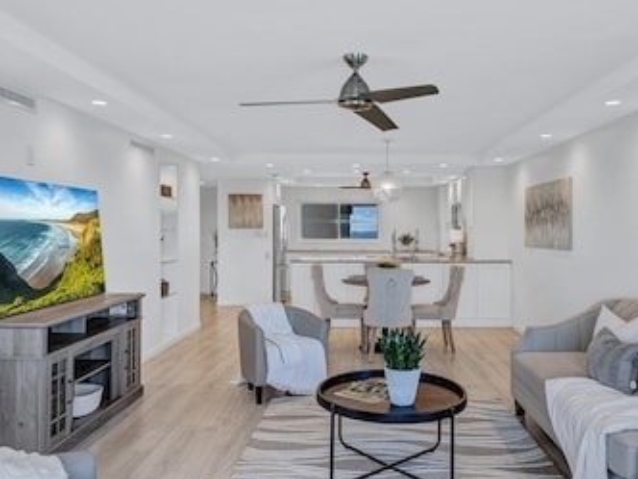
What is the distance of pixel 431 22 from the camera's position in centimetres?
295

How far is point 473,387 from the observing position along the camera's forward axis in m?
5.17

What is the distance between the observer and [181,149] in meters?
6.96

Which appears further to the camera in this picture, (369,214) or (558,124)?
(369,214)

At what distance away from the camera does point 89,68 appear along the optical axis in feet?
12.6

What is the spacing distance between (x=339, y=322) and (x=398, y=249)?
163 inches

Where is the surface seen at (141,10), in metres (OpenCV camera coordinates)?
(-0.83, -1.08, 2.87)

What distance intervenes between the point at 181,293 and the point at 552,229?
4.46 metres

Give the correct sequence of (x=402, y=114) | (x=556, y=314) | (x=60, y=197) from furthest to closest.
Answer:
(x=556, y=314) > (x=402, y=114) > (x=60, y=197)

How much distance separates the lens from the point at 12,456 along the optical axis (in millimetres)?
1835

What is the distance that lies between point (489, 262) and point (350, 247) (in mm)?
4965

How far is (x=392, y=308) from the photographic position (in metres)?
6.15

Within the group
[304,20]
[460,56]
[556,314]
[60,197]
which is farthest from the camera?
[556,314]

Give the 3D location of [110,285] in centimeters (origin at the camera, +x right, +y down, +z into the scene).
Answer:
(-180, 40, 533)

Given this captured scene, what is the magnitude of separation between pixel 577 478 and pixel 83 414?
3.11 metres

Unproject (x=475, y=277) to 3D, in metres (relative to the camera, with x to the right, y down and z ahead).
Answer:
(2.19, 0.53, 8.20)

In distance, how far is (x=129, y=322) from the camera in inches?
189

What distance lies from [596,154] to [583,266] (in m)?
1.08

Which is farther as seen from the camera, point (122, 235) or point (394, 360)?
point (122, 235)

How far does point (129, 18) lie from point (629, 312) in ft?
11.9

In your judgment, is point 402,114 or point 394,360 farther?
point 402,114

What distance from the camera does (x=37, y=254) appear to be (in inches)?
161

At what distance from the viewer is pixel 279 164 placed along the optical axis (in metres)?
8.41
